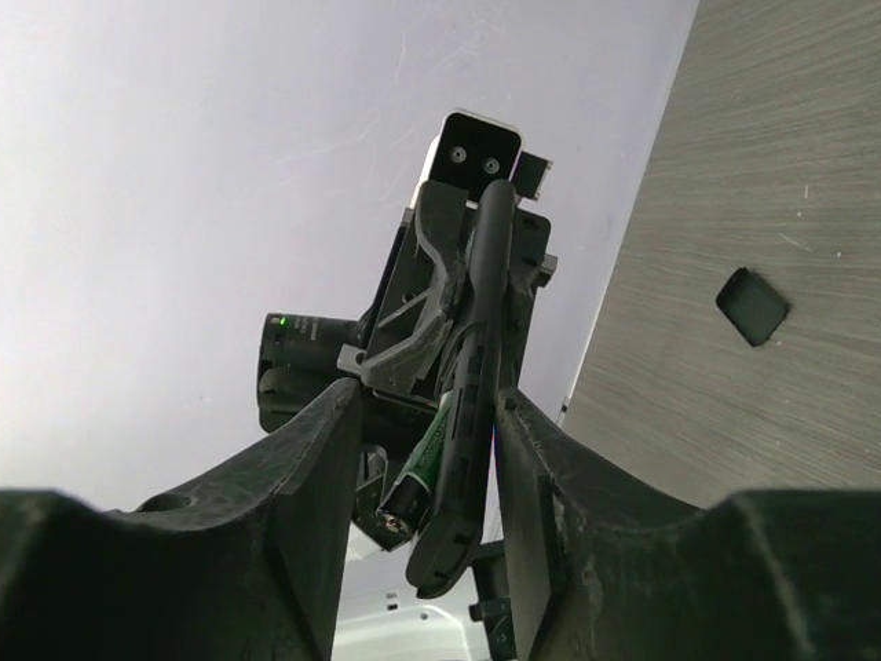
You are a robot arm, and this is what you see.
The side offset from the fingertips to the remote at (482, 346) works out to 0.6 in to the right.
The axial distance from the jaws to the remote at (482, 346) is 0.7 in.
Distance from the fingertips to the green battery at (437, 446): 0.5 in.
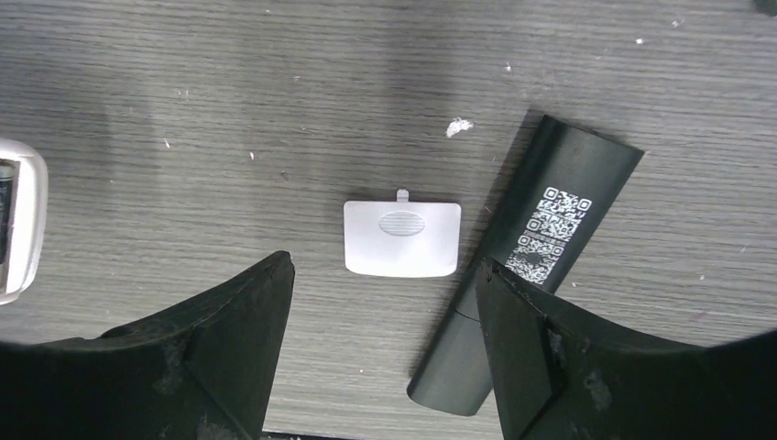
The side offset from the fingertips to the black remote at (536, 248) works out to 2.4 in to the right.
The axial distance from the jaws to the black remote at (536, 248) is 0.4 in.
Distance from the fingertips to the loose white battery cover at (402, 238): 1.0 in.
